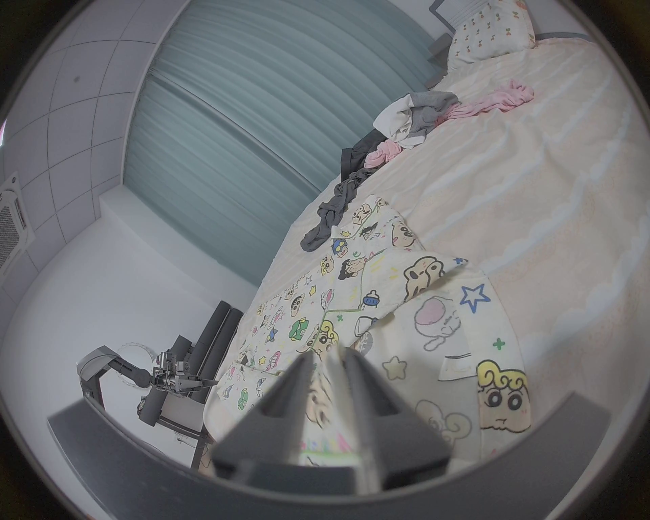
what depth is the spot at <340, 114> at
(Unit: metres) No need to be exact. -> 1.14 metres.
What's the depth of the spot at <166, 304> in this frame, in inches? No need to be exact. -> 60 inches.
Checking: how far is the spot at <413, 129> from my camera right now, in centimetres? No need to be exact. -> 37 centimetres.
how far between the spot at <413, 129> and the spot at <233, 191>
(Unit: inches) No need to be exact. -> 69 inches.
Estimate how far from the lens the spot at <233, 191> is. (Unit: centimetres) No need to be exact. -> 162 centimetres.
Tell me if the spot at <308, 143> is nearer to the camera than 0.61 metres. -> No.
